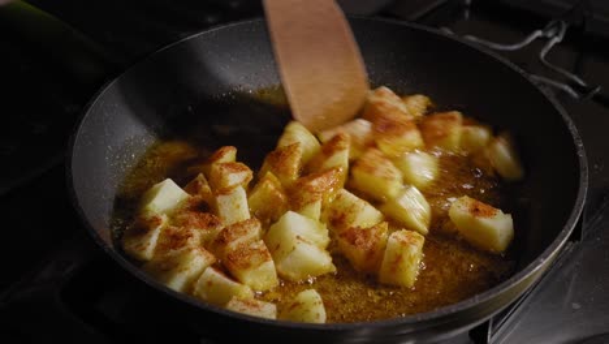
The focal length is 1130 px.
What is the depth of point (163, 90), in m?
0.803
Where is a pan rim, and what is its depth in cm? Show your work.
Pixel: (355, 325)
Edges: (67, 184), (574, 227)
Apparent size = √((574 - 67)² + (227 - 184)²) = 509 px
Real size ≈ 27.0 cm
Distance from the camera = focal length · real size / apparent size = 1130 · 27.0 / 509 = 59.9 cm
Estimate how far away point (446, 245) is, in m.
0.694
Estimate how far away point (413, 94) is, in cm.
83.5
